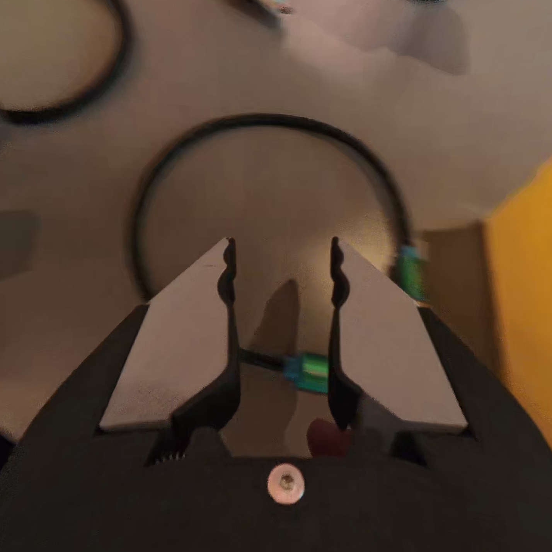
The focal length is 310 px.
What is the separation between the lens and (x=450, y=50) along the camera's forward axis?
24.2 centimetres

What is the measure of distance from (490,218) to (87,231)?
0.262 metres

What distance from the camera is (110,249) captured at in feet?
0.637

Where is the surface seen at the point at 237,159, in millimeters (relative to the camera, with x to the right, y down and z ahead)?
(-26, -80, 212)

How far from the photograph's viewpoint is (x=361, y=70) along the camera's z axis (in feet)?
0.766

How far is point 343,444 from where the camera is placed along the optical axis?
17.4cm

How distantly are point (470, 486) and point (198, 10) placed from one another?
1.041ft

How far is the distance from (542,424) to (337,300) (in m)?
0.136

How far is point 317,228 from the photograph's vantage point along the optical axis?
203mm

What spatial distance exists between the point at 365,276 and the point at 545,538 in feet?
0.234

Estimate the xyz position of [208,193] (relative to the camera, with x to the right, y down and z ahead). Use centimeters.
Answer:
(-4.4, -5.4, 20.5)

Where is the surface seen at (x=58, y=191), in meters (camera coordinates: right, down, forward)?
(-0.137, -0.054, 0.200)

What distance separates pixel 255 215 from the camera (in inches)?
8.01

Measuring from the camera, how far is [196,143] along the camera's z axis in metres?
0.212

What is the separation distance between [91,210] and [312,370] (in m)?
0.168

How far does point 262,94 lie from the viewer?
0.224 meters

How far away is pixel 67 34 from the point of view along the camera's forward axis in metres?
0.226
